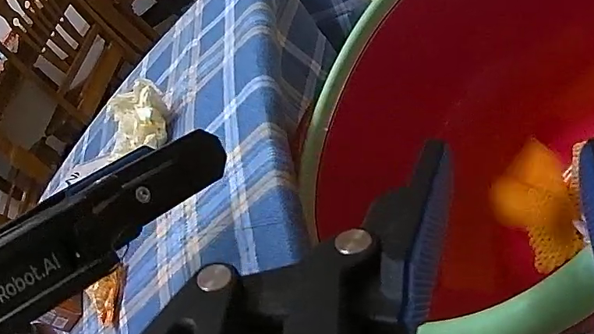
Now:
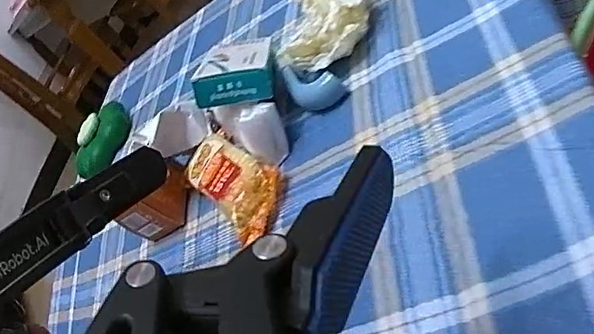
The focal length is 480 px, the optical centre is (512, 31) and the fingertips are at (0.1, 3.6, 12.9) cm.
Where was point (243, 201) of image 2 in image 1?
[98, 288]
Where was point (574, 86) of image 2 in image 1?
[264, 170]
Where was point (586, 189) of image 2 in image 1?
[260, 261]
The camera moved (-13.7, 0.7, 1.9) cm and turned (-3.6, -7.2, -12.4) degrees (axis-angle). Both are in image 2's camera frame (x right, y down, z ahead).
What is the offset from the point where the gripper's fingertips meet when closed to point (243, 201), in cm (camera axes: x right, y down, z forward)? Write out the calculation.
Same point in image 1: (98, 288)
Lens distortion: too large to triangulate
Depth by eye: about 22.2 cm
Right of the camera: about -14.8 cm
Down from the camera: about 9.4 cm
From the fingertips = (right, down, depth) - fingertips = (-14.8, 9.4, 22.2) - (0.1, 3.6, 12.9) = (-14.9, 5.8, 9.3) cm
Would the fingertips close on that exact spot? no
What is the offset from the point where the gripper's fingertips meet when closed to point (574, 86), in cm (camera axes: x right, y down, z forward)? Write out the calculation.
Same point in image 1: (264, 170)
Lens distortion: too large to triangulate
Depth by eye: about 21.4 cm
Right of the camera = (x - centre x) * depth / focal length = (574 - 512) * 21.4 / 480 = 2.8 cm
Down from the camera = (y - centre y) * depth / focal length = (86 - 31) * 21.4 / 480 = 2.5 cm
From the fingertips = (right, down, depth) - fingertips = (2.8, 2.5, 21.4) - (0.1, 3.6, 12.9) = (2.7, -1.1, 8.5) cm
Would the fingertips close on that exact spot? no
